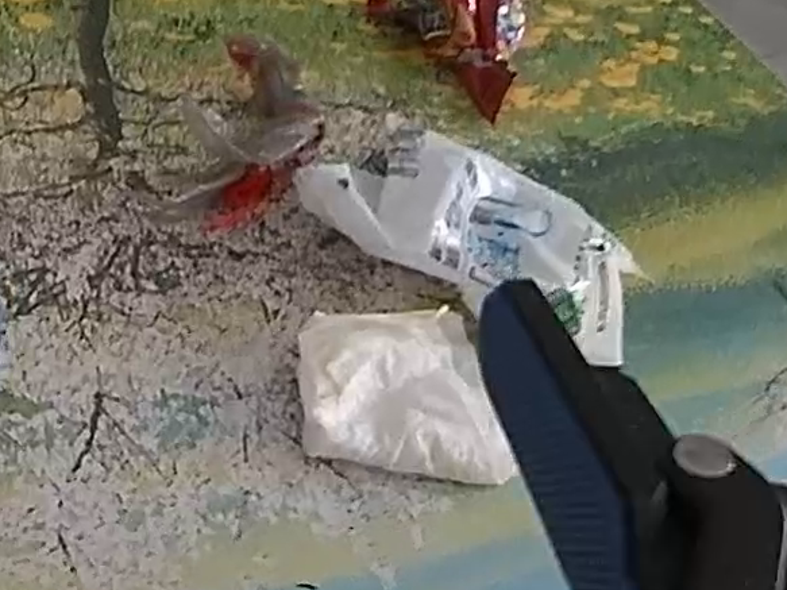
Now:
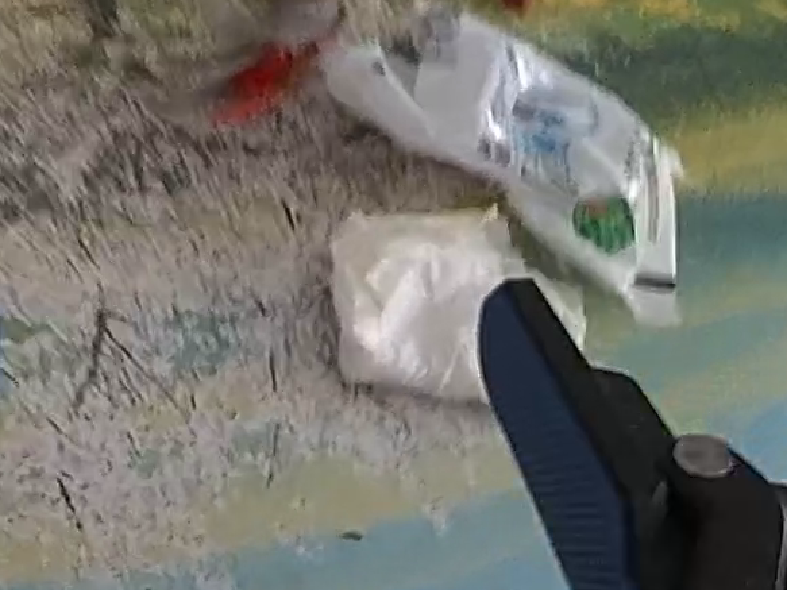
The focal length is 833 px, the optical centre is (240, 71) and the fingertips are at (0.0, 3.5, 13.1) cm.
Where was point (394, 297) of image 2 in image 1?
[351, 385]
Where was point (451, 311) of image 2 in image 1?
[403, 397]
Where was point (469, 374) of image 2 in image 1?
[417, 452]
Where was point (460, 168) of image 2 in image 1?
[418, 271]
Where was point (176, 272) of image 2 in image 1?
[165, 360]
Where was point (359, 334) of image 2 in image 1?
[319, 416]
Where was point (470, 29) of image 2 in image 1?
[433, 144]
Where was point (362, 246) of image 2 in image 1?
[326, 340]
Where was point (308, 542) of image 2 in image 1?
out of view
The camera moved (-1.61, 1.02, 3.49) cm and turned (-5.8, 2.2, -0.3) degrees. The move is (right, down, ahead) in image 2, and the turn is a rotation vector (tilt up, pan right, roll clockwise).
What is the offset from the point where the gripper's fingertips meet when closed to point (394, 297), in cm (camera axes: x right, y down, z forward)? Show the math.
Match in image 1: (351, 385)
Lens distortion: significant, but it mostly cancels in the depth
Corrected for the turn = (351, 385) rotated by (5.8, -2.2, 0.3) degrees = (314, 291)
Disparity in x = 314 - 394 = -80 px
Pixels from centre = 314 - 240 = 74 px
Depth = (focal length * move right - pixels from centre * move ahead) / disparity = (833 * (-1.61) - 74 * 3.49) / (-80) = (-1341.13 - 258.26) / (-80) = -1599.39 / (-80) = 20.0 cm
Right of the camera: about 3.8 cm
Down from the camera: about 5.6 cm
From the fingertips = (right, down, depth) - fingertips = (3.8, 5.6, 20.0) - (0.0, 3.5, 13.1) = (3.8, 2.1, 6.9) cm
Is that point where the fingertips would close? no
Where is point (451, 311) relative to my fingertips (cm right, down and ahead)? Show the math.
Match in image 1: (403, 397)
Lens distortion: significant, but it mostly cancels in the depth
Corrected for the turn = (403, 397) rotated by (5.8, -2.2, 0.3) degrees = (364, 302)
Disparity in x = 364 - 451 = -87 px
Pixels from centre = 364 - 240 = 124 px
Depth = (focal length * move right - pixels from centre * move ahead) / disparity = (833 * (-1.61) - 124 * 3.49) / (-87) = (-1341.13 - 432.76) / (-87) = -1773.89 / (-87) = 20.4 cm
Right of the camera: about 5.4 cm
Down from the camera: about 6.2 cm
From the fingertips = (right, down, depth) - fingertips = (5.4, 6.2, 20.4) - (0.0, 3.5, 13.1) = (5.4, 2.7, 7.3) cm
Is that point where the fingertips would close? no
